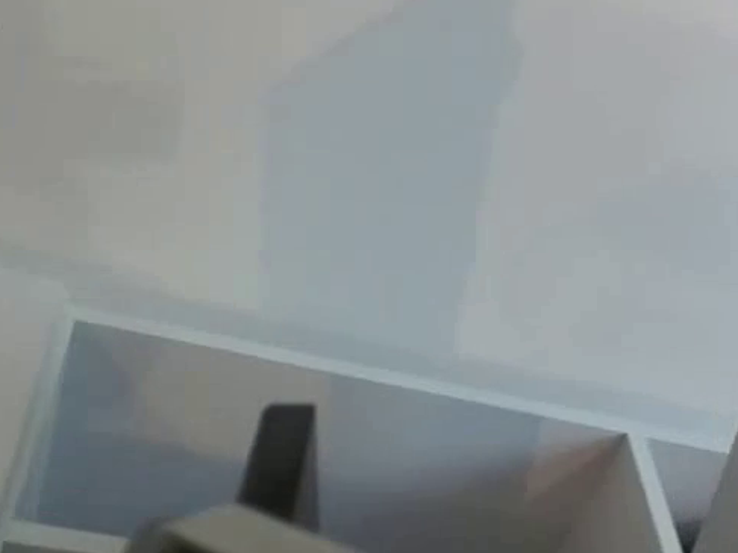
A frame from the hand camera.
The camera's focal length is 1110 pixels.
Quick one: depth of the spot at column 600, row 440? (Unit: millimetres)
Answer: 482 mm
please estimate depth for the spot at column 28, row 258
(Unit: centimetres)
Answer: 49.0 cm
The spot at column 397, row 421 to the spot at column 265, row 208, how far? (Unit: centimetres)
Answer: 10.7 cm
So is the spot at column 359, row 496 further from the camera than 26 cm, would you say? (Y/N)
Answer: Y
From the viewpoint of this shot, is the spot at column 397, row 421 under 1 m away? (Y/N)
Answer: Y
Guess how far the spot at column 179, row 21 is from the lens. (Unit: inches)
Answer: 17.2 in
